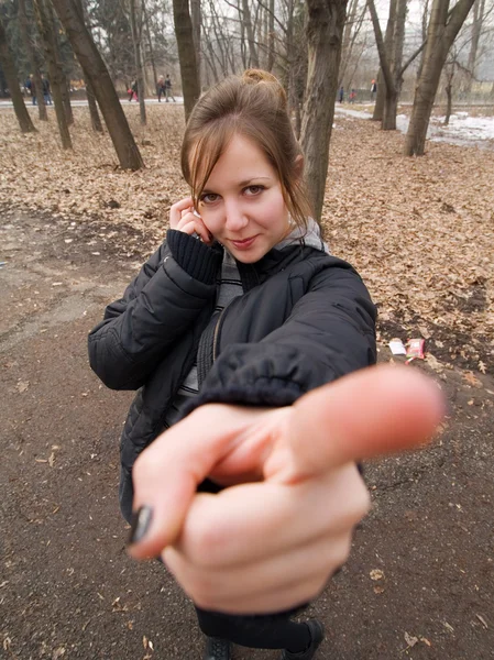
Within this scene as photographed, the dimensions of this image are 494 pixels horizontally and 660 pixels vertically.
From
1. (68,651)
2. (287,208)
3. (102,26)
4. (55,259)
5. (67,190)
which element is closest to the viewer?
(287,208)

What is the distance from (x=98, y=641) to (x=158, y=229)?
19.3 ft

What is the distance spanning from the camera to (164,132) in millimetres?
17484

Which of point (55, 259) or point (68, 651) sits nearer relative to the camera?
point (68, 651)

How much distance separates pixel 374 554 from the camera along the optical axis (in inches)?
91.2

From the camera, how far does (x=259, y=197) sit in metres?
1.33

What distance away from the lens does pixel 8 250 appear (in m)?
6.15

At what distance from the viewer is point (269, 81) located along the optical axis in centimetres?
150

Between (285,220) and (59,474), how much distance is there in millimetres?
2349

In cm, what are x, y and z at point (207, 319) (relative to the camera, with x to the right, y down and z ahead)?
(-14, -4, 147)

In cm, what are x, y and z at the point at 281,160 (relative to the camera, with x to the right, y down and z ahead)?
(11, -56, 137)

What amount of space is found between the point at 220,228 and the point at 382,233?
20.0 feet

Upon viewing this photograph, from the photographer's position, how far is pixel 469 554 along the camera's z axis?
2314 mm

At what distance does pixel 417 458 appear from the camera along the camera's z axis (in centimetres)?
287

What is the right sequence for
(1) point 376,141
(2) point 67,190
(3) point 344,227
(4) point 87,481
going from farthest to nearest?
(1) point 376,141, (2) point 67,190, (3) point 344,227, (4) point 87,481

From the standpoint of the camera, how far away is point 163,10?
27672 millimetres

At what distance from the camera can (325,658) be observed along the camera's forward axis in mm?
1934

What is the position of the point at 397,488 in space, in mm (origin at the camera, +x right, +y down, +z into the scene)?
(965, 1018, 2664)

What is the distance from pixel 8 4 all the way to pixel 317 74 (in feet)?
126

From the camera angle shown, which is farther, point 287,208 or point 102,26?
point 102,26

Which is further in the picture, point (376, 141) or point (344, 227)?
point (376, 141)

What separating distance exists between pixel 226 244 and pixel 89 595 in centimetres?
195

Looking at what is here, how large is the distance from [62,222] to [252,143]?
6.91 m
